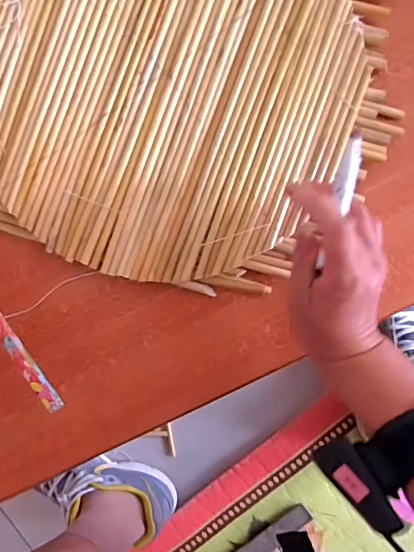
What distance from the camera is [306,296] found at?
0.361 m

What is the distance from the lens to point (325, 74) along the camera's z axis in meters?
0.422

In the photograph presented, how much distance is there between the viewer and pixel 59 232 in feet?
1.346

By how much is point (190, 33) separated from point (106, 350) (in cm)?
29.2

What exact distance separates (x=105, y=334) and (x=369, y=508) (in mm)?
257

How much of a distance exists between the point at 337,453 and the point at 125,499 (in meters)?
0.354

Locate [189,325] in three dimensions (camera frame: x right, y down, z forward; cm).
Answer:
(-1.9, 4.7, 43.7)

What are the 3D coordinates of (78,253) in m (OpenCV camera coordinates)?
(-0.120, -0.020, 0.414)

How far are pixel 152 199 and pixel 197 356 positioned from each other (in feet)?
0.499

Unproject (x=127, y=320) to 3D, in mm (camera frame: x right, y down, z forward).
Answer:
(-79, 44, 439)

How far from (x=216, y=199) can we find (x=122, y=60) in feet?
0.475

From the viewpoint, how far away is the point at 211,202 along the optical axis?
0.418 meters

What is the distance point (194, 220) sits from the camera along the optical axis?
1.371ft

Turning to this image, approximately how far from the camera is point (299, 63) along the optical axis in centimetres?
42.0

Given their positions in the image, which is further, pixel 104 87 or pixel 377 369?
pixel 104 87

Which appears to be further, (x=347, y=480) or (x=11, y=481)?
(x=11, y=481)

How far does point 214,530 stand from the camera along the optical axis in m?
0.681

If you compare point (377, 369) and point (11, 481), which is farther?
point (11, 481)

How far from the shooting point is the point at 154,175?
1.356ft

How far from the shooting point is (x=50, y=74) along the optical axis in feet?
1.311

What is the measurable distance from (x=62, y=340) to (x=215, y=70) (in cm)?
28.1
